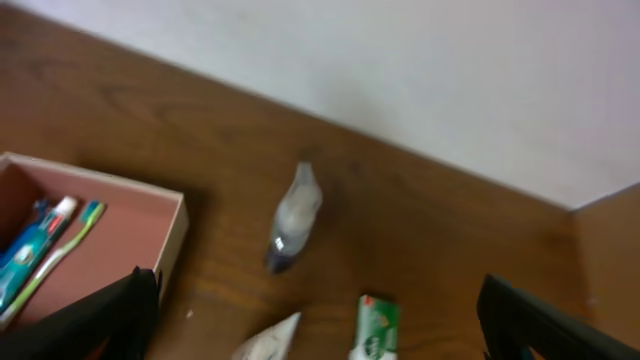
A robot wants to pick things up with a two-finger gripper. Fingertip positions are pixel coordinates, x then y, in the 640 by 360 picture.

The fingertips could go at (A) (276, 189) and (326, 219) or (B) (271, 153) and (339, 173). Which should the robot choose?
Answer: A

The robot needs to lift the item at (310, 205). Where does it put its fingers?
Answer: [[272, 201], [325, 215]]

